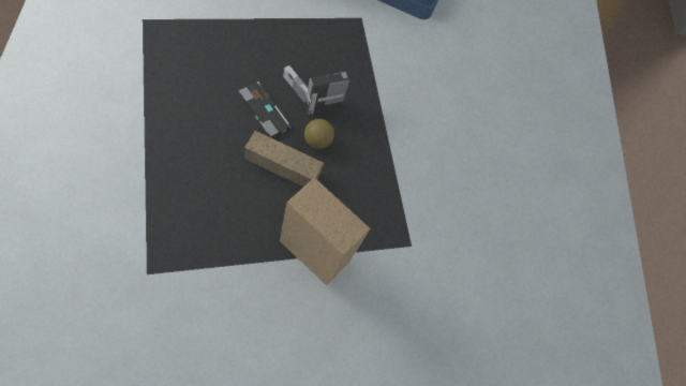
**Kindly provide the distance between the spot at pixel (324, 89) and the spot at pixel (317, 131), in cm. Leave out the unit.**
6

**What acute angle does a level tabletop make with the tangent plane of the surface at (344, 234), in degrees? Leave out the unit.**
0

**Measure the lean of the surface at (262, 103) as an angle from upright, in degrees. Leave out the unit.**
90

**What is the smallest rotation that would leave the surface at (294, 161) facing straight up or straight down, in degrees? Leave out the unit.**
0

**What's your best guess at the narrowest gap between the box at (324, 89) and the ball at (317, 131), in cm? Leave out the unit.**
2

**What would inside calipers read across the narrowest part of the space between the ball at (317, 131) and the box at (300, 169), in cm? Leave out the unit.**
2

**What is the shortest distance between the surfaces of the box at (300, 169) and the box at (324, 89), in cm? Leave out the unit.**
7

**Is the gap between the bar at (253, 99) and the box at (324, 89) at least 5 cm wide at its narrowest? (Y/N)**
N

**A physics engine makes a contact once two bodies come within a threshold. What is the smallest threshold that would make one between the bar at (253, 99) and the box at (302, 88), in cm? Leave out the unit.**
4

